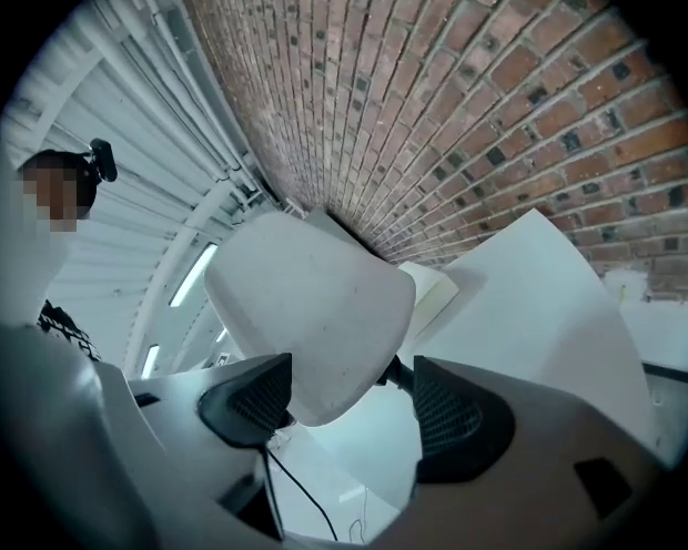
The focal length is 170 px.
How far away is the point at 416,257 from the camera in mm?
1061

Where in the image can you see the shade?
(311, 314)

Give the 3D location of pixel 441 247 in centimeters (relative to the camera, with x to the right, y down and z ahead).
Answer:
(49.0, -13.8, 77.1)

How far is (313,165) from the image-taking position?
3.211ft

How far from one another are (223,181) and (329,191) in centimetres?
130.8

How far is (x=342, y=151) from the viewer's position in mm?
684

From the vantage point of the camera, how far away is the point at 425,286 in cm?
40.1

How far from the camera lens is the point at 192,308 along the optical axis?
11.052ft

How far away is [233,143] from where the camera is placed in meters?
1.198

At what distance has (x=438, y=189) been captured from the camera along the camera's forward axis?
0.502 metres

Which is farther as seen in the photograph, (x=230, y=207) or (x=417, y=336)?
(x=230, y=207)

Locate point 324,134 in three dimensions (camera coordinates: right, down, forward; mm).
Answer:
(-93, -660, 650)

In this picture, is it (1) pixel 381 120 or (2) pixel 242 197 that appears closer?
(1) pixel 381 120

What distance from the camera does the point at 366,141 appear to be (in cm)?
54.0

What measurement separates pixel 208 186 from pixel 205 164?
785mm

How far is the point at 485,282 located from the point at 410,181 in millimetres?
466

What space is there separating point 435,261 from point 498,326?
0.771 metres

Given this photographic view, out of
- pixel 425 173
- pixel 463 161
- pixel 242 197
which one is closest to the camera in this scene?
pixel 463 161
